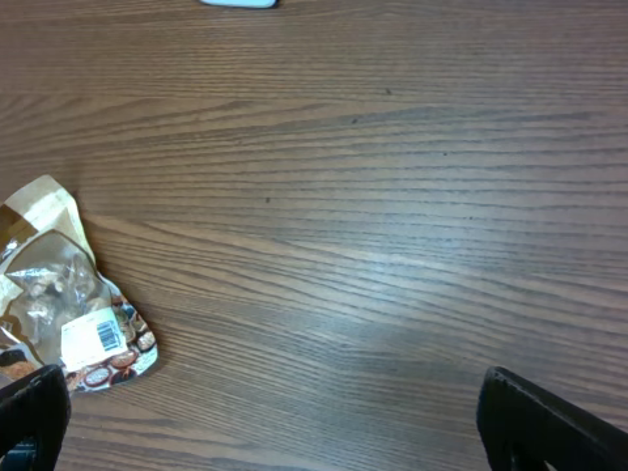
* **distance camera to the spot at pixel (589, 151):** 12 in
* **distance camera to the spot at pixel (357, 225):** 13 in
* **distance camera to the spot at pixel (274, 67):** 15 in
* **distance camera to the spot at pixel (435, 415):** 12 in
* **distance camera to the spot at pixel (329, 183):** 14 in
